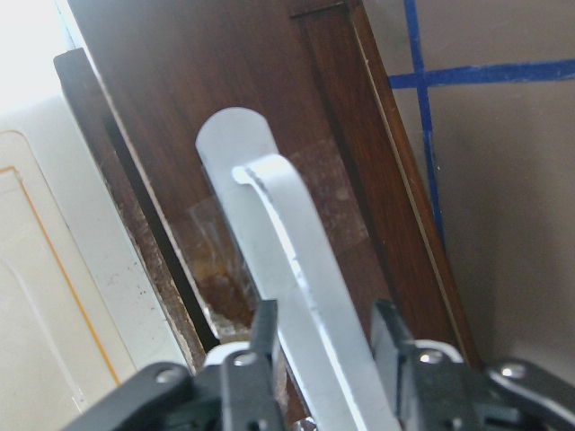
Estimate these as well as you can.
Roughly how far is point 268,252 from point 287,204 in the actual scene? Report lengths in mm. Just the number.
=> 31
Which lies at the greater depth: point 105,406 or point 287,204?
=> point 287,204
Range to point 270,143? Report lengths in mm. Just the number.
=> 161
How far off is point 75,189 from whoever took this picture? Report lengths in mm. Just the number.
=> 237
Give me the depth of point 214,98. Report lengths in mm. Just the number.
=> 159
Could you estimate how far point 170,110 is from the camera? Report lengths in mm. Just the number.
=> 152
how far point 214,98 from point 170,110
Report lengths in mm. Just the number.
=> 17
